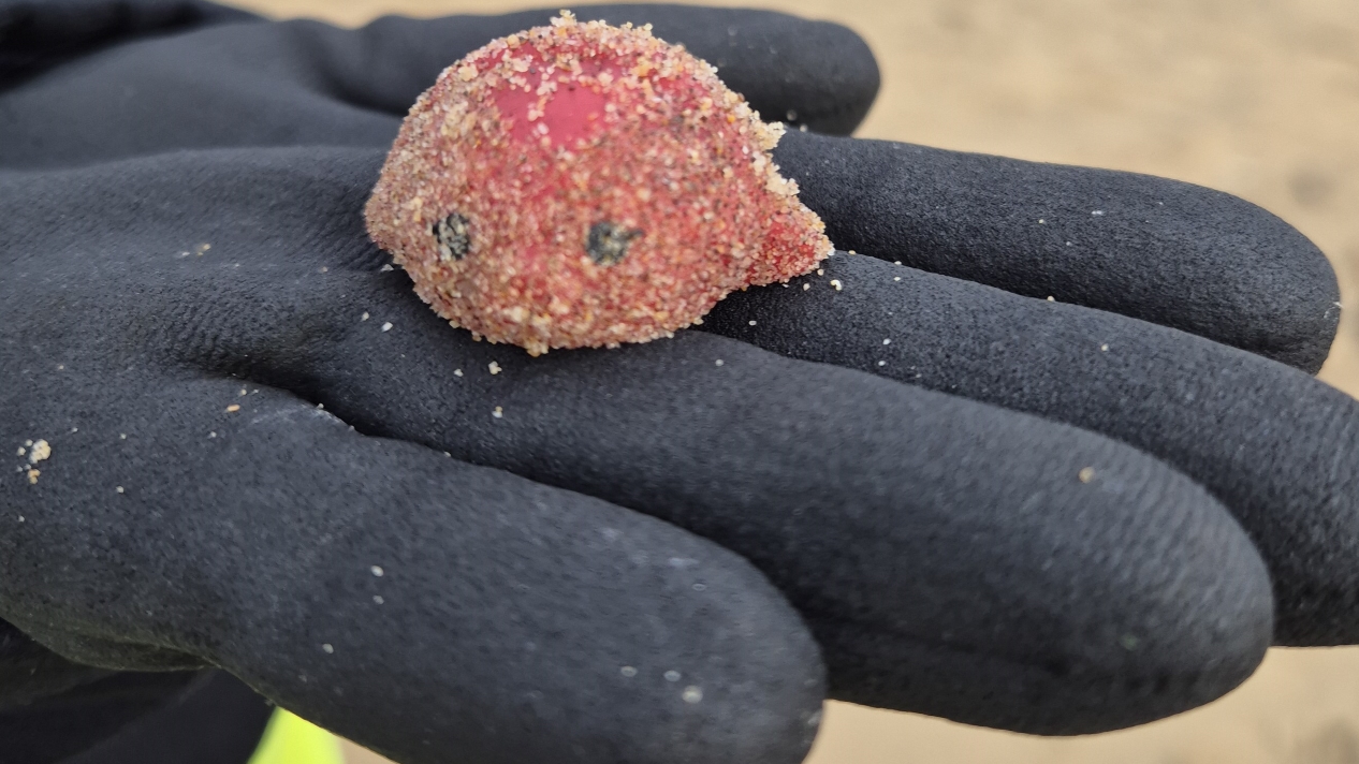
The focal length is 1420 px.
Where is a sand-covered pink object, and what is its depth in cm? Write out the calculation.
Pixel: (586, 189)
Edges: (379, 184), (816, 216)
Size in the image = sqrt((816 - 379)^2 + (216 - 184)^2) = 438 px
True size ≈ 4.5 cm
Depth = focal length * true size / size in the image = 1420 * 4.5 / 438 = 14.6 cm
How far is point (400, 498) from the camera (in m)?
0.125
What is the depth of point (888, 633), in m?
0.122
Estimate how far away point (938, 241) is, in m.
0.164
